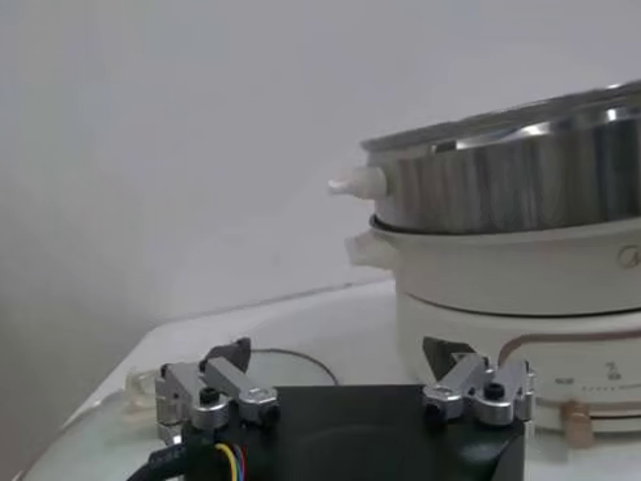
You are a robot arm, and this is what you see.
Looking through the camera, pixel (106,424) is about 0.422 meters away.
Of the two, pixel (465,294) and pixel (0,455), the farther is pixel (0,455).
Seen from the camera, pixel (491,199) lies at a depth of 0.264 meters.
